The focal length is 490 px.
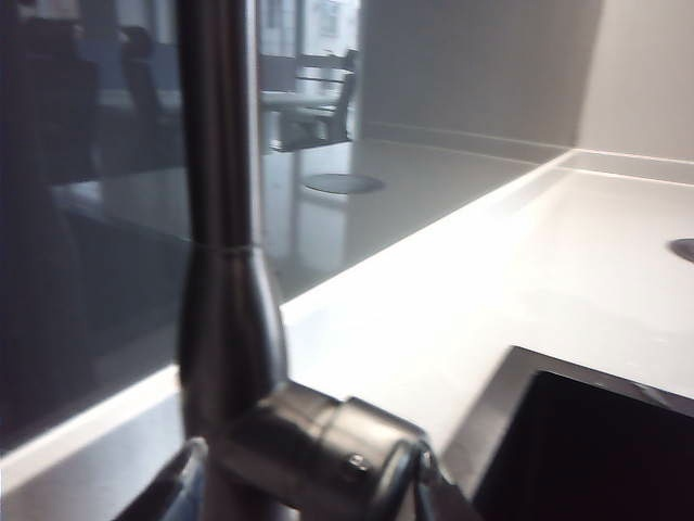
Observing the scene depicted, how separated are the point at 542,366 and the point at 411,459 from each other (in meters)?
0.245

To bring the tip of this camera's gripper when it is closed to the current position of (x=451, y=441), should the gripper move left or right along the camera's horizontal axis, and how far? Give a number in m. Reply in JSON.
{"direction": "right", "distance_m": 0.065}

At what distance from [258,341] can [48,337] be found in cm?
10.4

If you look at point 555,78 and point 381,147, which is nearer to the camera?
point 381,147

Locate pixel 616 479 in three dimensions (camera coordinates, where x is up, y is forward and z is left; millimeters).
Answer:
(-150, 341, -180)

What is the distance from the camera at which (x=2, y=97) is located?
176 millimetres

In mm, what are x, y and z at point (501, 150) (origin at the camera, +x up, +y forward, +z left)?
(159, 703, -207)

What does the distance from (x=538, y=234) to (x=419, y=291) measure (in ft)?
0.998

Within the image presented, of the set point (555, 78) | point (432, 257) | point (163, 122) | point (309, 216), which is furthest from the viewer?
point (555, 78)

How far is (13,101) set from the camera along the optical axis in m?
0.180

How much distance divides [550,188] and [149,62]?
91.2cm

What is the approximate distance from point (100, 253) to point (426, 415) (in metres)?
0.214

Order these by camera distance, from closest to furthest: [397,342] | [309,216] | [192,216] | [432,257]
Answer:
[192,216] < [309,216] < [397,342] < [432,257]

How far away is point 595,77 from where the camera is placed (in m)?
1.109

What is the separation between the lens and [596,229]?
75.1cm

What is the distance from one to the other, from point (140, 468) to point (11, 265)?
4.34 inches

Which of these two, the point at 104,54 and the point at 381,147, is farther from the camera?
the point at 381,147

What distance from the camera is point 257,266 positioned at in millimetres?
169

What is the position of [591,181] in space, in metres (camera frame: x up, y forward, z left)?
(0.178, 1.103, -0.525)

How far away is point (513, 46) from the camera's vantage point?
0.651 meters

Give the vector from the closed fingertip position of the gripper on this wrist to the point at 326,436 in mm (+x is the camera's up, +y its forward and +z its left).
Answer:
(-18, 64, 0)

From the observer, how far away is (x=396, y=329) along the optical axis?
42.6 centimetres

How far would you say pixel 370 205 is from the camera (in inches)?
16.77

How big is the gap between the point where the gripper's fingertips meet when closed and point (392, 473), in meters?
0.062

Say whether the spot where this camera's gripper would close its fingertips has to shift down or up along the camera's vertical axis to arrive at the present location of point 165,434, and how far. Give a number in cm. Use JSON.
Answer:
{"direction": "down", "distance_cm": 4.7}

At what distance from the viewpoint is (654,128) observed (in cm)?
107.8

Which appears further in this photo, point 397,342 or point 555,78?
point 555,78
